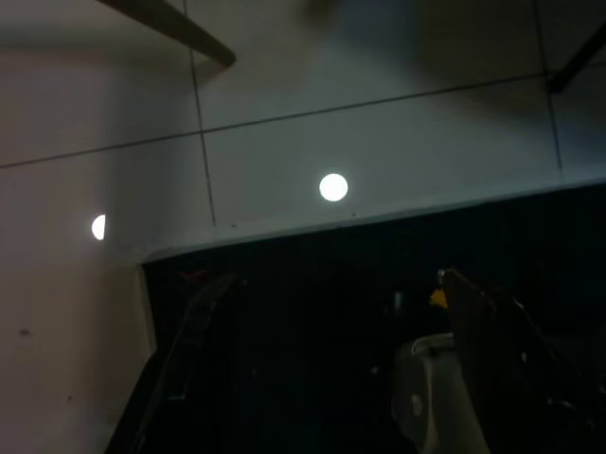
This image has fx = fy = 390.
<question>Compute the depth of the spot at (310, 179) in camera coordinates. In cm, please.</question>
<answer>Approx. 68.3 cm</answer>
<question>Range to the spot at (248, 234) (cm)?</question>
<answer>Approx. 67.1 cm</answer>
<question>How much farther than the spot at (468, 377) is the spot at (329, 112) from the camera (cm)?</question>
<answer>Approx. 58.9 cm</answer>
<question>Depth reading at the spot at (420, 199) (cm)?</question>
<answer>Approx. 67.3 cm</answer>
<question>How far into the scene is the spot at (136, 294), counting from the camera (cm)?</question>
<answer>Approx. 67.5 cm</answer>
<question>Tell me the distance from the viewpoint to the spot at (144, 341). In cm, please.</question>
<answer>Approx. 68.5 cm</answer>
<question>Estimate the distance that separates the spot at (144, 341) and the spot at (248, 234). In cm, please.</question>
<answer>Approx. 27.0 cm</answer>
